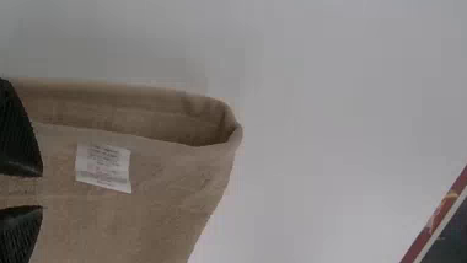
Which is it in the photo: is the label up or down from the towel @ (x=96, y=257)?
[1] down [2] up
2
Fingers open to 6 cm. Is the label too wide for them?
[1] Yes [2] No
2
